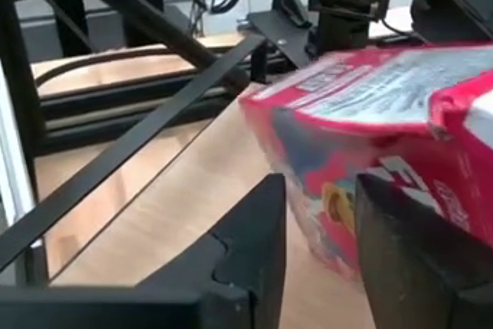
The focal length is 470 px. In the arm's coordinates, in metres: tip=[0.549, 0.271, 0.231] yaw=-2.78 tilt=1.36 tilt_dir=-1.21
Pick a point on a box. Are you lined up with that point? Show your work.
Box: pixel (462, 140)
Where the gripper would land if it went straight down: (324, 196)
Error right in the image ≈ 0.021 m
Error up in the image ≈ -0.015 m, after correcting for the viewing angle (in raw pixels, the point is above the landing spot)
Image right, in the arm's axes = (cos(yaw), sin(yaw)) = (cos(-2.78), sin(-2.78)) = (-0.935, -0.354)
Image up, in the arm's axes = (-sin(yaw), cos(yaw)) = (0.354, -0.935)
Move = error right × image right + error up × image up = 0.021 × (-0.935, -0.354) + (-0.015) × (0.354, -0.935) = (-0.025, 0.007) m
Goal = tip + move = (0.549, 0.271) + (-0.025, 0.007) = (0.524, 0.278) m
Distance to move = √((-0.025)² + 0.007²) = 0.026 m
Lined up (within 0.02 m)? 0.026 ≥ 0.02, so no
